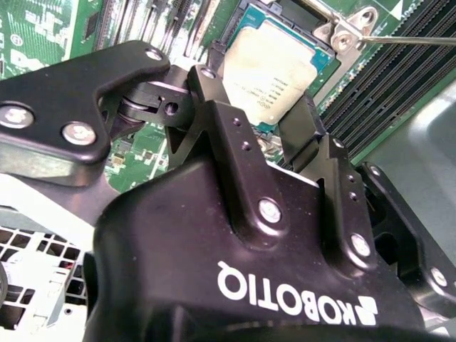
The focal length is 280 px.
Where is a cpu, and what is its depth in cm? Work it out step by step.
Position in the image: (274, 67)
Endpoints: (230, 45), (300, 96)
Apparent size = sqrt((300 - 230)^2 + (96 - 45)^2) = 87 px
Physical size ≈ 4.2 cm
Distance from the camera = focal length * physical size / apparent size = 280 * 4.2 / 87 = 13.5 cm
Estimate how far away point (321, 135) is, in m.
0.135
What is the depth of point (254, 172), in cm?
8.0
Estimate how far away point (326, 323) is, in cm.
6.6
